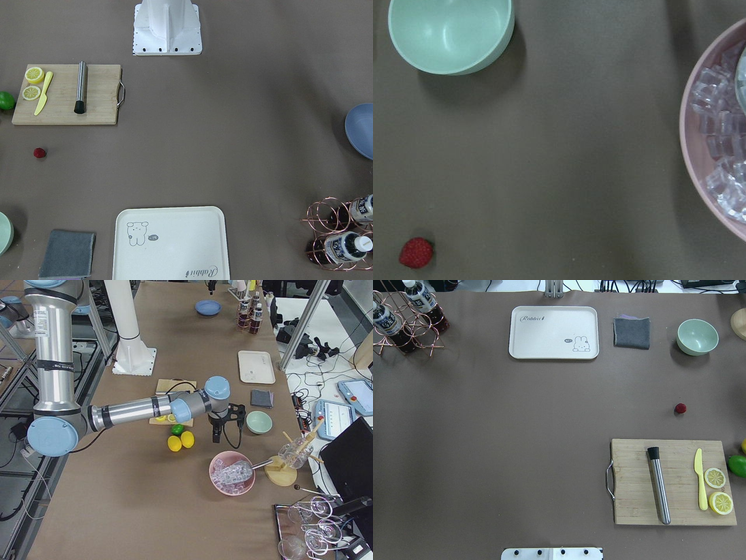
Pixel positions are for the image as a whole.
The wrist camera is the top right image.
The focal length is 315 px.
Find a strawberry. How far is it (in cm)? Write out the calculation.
Position in the image: (417, 252)
Endpoints: (403, 246), (429, 259)
Apparent size = sqrt((429 - 403)^2 + (259 - 246)^2) = 29 px
Real size: about 3.1 cm
Depth = focal length * real size / apparent size = 315 * 3.1 / 29 = 33.7 cm
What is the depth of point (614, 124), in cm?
34.6
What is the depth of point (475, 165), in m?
0.36
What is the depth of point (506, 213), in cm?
34.9
